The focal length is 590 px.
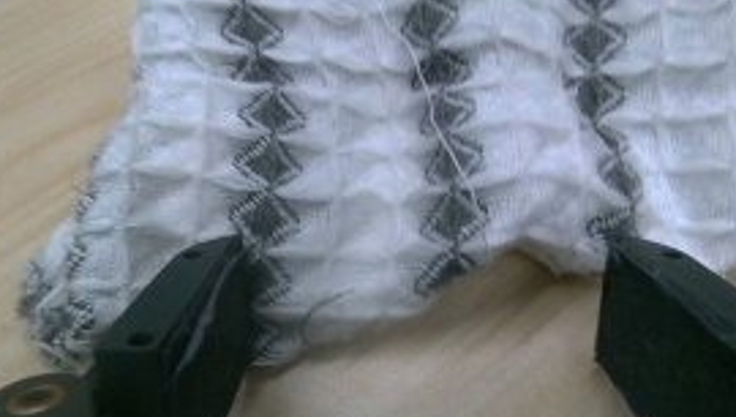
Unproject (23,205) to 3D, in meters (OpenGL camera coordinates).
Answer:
(-0.078, 0.001, -0.134)

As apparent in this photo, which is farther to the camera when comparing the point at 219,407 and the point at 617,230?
the point at 617,230

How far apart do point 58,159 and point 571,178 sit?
11.5 cm

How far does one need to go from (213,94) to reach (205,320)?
0.05 m

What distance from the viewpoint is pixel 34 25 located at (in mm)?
165

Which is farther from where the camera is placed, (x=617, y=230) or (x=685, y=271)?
(x=617, y=230)

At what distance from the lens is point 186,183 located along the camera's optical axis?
9.4 centimetres

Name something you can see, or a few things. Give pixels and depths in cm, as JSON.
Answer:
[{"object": "cloth", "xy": [497, 104], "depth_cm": 11.0}]

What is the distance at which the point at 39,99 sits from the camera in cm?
15.1

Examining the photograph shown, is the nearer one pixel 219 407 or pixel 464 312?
pixel 219 407

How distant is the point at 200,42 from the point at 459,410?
0.286ft

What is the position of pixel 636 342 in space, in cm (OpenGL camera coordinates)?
(3.8, -1.9, -8.3)

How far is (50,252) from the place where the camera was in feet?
0.31

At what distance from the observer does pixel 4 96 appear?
15.2 centimetres

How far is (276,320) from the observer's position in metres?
0.10

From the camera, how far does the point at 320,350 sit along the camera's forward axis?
0.376ft

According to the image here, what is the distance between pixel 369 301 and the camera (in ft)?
0.35

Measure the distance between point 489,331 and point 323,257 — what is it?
3.6 centimetres
